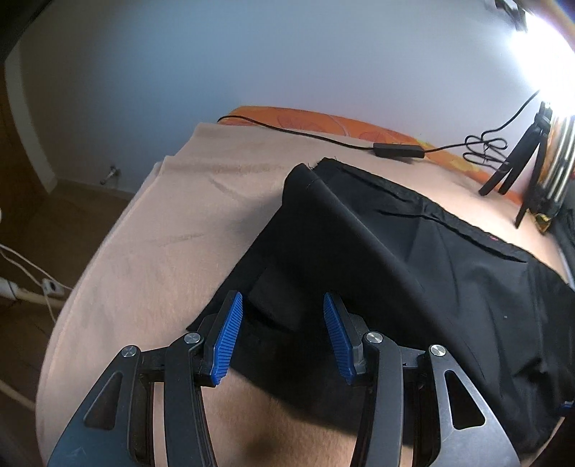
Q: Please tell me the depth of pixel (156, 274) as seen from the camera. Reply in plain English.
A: The camera sees pixel (156, 274) at a depth of 132 millimeters.
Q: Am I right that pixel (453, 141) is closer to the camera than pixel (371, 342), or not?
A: no
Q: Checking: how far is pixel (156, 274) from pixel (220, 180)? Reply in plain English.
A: The Euclidean distance from pixel (156, 274) to pixel (220, 180) measures 99 millimeters.
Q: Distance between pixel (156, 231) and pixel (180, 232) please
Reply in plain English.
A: Measured in 3D, the distance from pixel (156, 231) to pixel (180, 232) is 22 millimeters.
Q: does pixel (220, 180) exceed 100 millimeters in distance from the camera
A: yes
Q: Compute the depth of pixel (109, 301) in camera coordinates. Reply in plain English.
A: The camera sees pixel (109, 301) at a depth of 115 millimeters.
